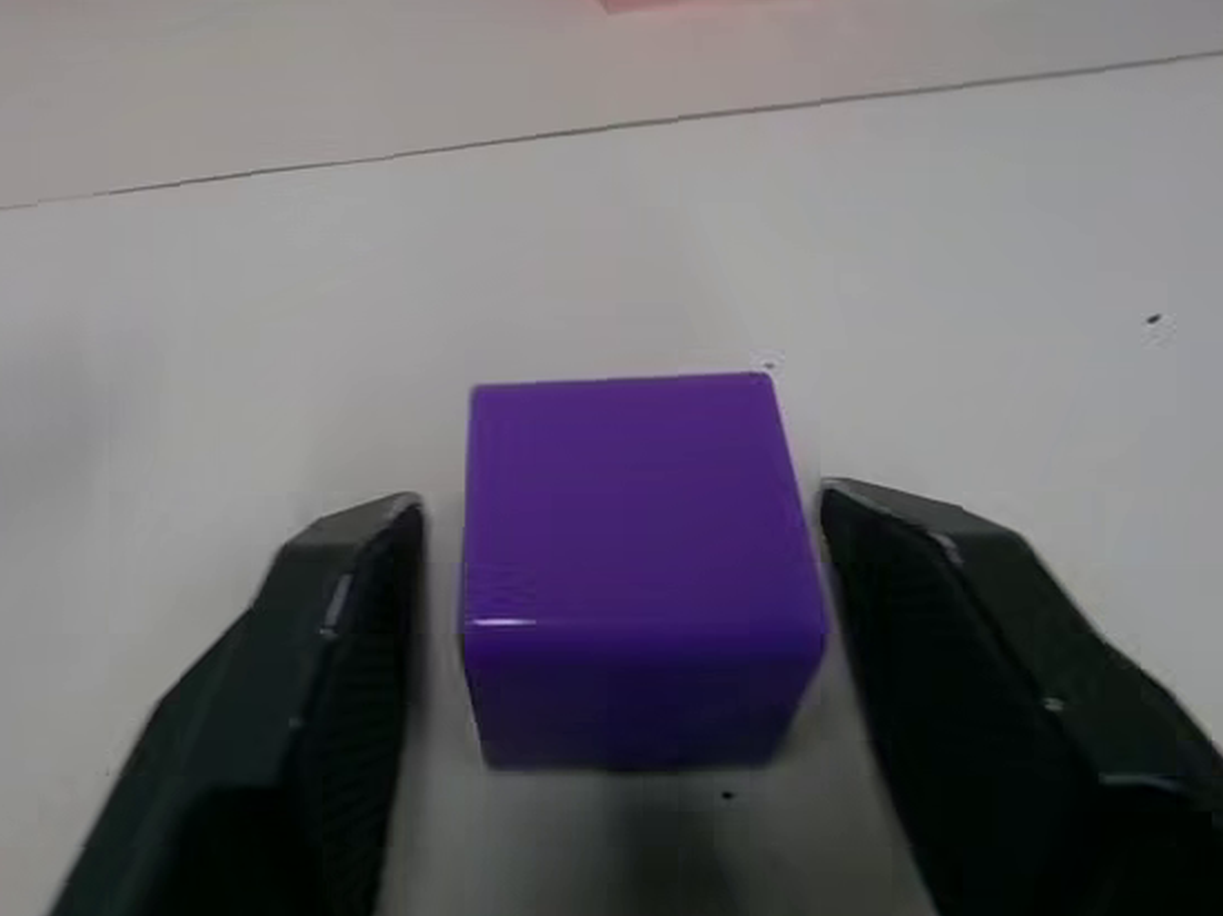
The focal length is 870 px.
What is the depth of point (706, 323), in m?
0.140
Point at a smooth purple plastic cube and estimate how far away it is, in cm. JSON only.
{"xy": [639, 565], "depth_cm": 7.7}
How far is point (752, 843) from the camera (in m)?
0.088
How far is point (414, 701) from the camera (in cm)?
10.0
